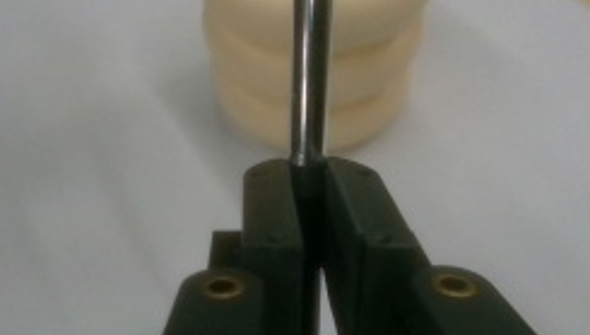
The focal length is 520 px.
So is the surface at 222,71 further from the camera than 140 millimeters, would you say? Yes.
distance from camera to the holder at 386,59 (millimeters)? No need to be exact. ~220 millimeters.
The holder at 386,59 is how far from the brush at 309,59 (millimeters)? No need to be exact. ~143 millimeters.
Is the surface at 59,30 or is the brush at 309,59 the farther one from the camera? The surface at 59,30.
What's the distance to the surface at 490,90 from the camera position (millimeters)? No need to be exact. ~291 millimeters.
